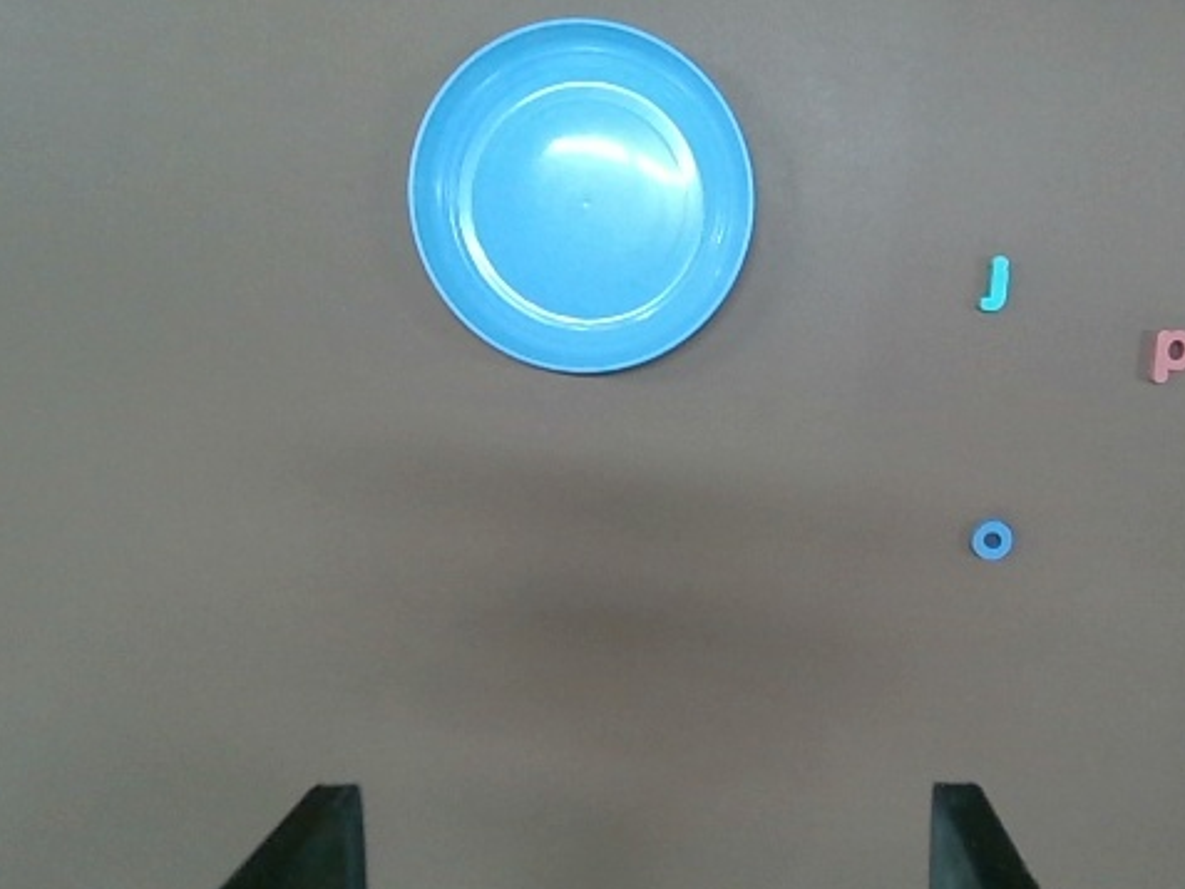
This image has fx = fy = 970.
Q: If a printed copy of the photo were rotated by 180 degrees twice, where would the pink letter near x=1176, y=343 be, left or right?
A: right
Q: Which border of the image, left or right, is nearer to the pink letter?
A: right
